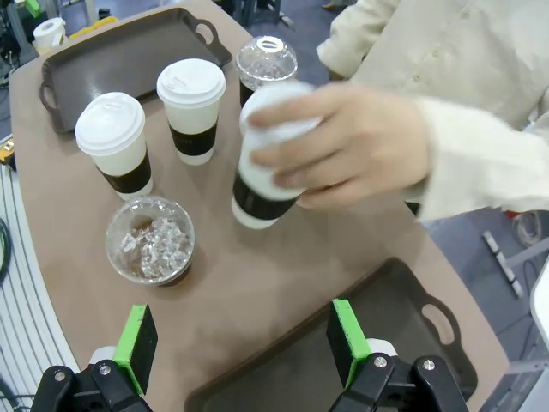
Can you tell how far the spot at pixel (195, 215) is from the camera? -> 46.2 cm.
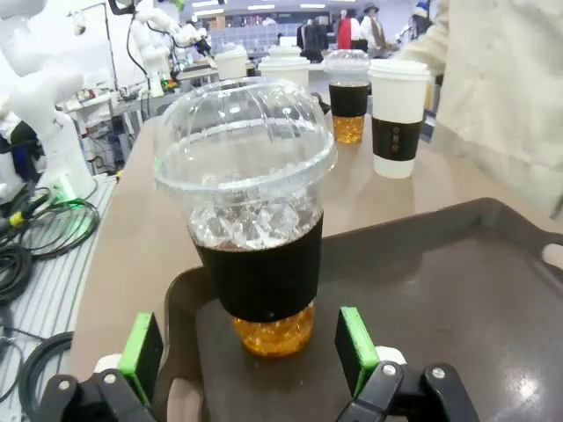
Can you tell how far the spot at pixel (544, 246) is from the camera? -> 26.4 cm.
